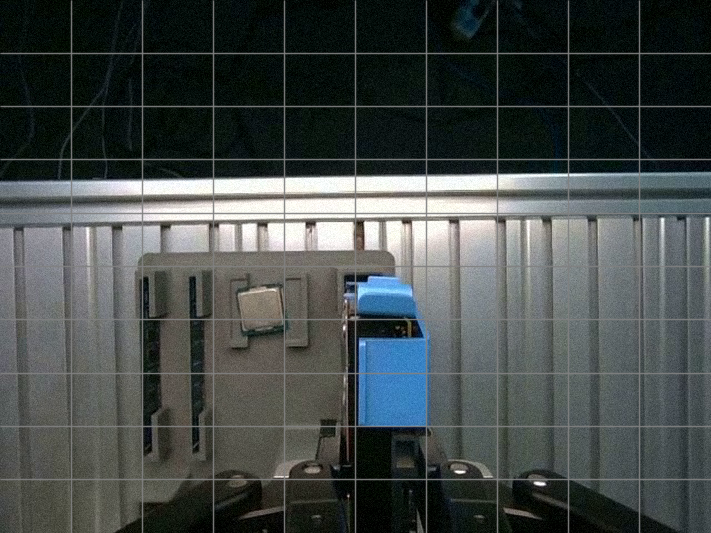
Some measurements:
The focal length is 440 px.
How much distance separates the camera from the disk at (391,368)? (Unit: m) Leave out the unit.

0.122

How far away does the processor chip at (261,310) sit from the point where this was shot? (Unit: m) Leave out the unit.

0.344

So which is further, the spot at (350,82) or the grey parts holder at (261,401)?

spot at (350,82)

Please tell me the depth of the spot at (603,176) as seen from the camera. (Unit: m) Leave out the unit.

0.369

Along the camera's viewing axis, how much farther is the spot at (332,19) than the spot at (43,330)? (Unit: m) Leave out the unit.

0.842

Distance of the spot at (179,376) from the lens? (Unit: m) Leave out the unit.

0.353

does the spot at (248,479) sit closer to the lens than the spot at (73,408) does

yes

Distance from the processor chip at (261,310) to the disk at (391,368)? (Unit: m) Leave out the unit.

0.238

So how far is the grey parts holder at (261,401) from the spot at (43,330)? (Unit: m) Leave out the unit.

0.189

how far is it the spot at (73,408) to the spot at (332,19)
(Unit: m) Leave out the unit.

1.179

